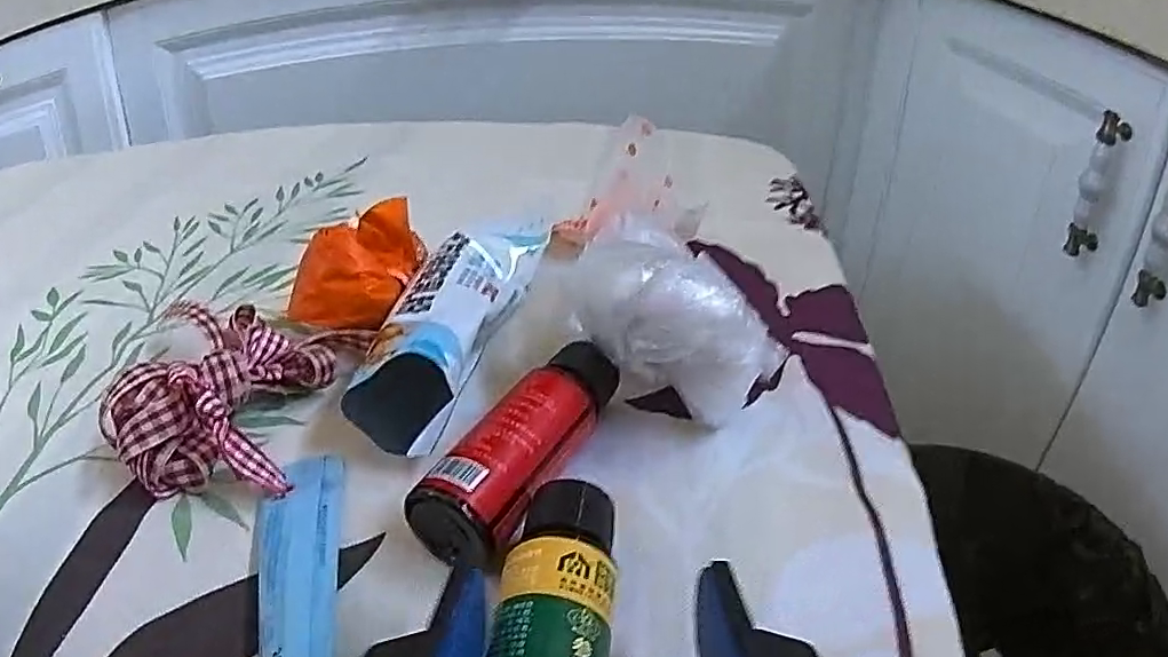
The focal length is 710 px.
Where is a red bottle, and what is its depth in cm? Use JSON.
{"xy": [517, 437], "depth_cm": 16.0}
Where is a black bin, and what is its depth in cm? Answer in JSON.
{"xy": [1049, 598], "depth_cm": 42.7}
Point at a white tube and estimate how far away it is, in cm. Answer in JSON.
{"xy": [437, 323], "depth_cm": 17.3}
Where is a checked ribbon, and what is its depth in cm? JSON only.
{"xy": [197, 403], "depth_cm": 16.3}
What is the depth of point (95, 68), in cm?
50.8
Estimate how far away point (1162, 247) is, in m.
0.346
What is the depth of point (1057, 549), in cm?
42.2
